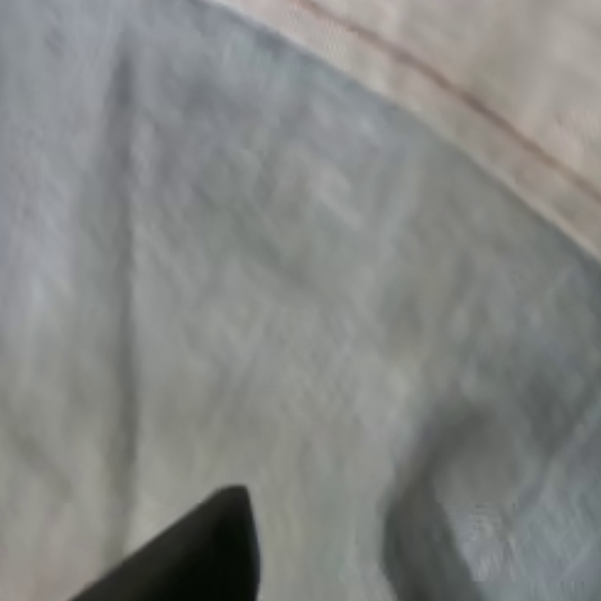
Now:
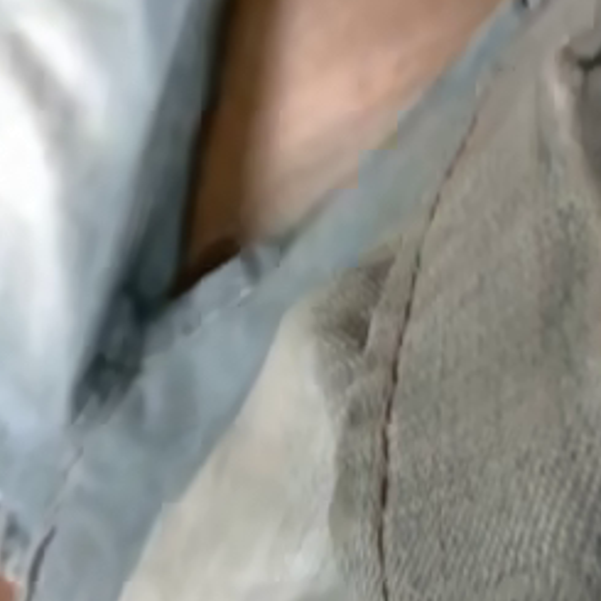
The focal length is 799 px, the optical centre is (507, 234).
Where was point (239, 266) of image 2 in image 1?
out of view
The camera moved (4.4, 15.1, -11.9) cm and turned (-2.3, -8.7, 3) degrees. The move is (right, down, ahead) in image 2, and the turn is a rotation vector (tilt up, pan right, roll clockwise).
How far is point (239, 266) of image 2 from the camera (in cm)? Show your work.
Same point in image 1: out of view, so can't triangulate
Depth by eye ≈ 32.7 cm
